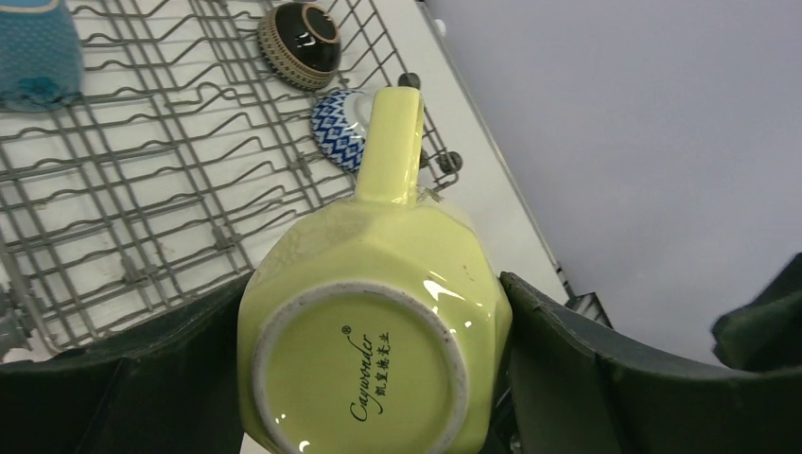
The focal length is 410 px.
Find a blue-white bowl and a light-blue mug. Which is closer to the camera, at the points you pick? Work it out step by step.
Blue-white bowl: at (340, 113), depth ≈ 50.2 cm
Light-blue mug: at (40, 43), depth ≈ 29.0 cm
Depths: 29.0 < 50.2
Closer to the camera: light-blue mug
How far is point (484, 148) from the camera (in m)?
0.76
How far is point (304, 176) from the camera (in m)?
0.50
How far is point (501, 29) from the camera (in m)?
0.75
